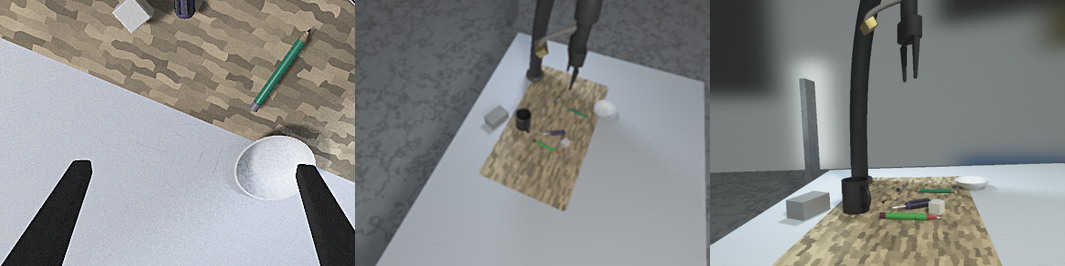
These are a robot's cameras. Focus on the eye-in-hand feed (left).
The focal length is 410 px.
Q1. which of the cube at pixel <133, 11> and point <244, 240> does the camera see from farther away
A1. Point <244, 240>

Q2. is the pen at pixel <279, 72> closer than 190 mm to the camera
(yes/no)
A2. No

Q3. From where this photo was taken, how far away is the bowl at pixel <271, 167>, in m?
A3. 0.535 m

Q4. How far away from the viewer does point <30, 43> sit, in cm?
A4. 46.0 cm

